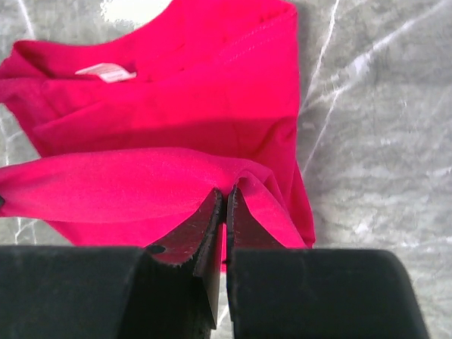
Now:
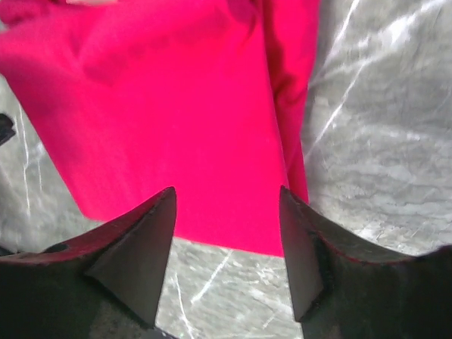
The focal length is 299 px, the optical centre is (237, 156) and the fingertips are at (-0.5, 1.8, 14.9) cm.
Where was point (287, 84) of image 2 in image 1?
[280, 123]
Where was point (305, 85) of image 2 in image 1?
[295, 121]
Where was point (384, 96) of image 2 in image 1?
[357, 114]
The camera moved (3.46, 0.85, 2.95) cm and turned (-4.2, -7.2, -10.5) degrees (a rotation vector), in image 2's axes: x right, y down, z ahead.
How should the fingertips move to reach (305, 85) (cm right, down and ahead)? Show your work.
Match in image 1: (295, 121)
Lens distortion: small
With the camera's turn undone = (295, 121) rotated by (4.2, 7.2, 10.5) degrees = (344, 112)
Parallax in x = 344 − 305 = 39 px
Pixels from centre = 344 − 237 = 107 px
Depth = (focal length × move right − pixels from centre × move ahead) / parallax = (299 × 3.46 − 107 × 2.95) / 39 = (1034.54 − 315.65) / 39 = 718.89 / 39 = 18.4 cm
Right of the camera = (x − centre x) × depth / focal length = (305 − 237) × 18.4 / 299 = 4.2 cm
Down from the camera = (y − centre y) × depth / focal length = (85 − 156) × 18.4 / 299 = -4.4 cm
From the fingertips = (right, down, depth) − fingertips = (4.2, -4.4, 18.4) − (-0.5, 1.8, 14.9) = (4.7, -6.2, 3.5) cm
Is that point where the fingertips would close? no
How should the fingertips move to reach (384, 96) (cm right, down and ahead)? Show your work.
Match in image 1: (357, 114)
Lens distortion: small
With the camera's turn undone = (357, 114) rotated by (4.2, 7.2, 10.5) degrees = (413, 116)
Parallax in x = 413 − 384 = 29 px
Pixels from centre = 413 − 237 = 176 px
Depth = (focal length × move right − pixels from centre × move ahead) / parallax = (299 × 3.46 − 176 × 2.95) / 29 = (1034.54 − 519.2) / 29 = 515.34 / 29 = 17.8 cm
Right of the camera = (x − centre x) × depth / focal length = (384 − 237) × 17.8 / 299 = 8.8 cm
Down from the camera = (y − centre y) × depth / focal length = (96 − 156) × 17.8 / 299 = -3.6 cm
From the fingertips = (right, down, depth) − fingertips = (8.8, -3.6, 17.8) − (-0.5, 1.8, 14.9) = (9.3, -5.4, 2.9) cm
Is that point where the fingertips would close? no
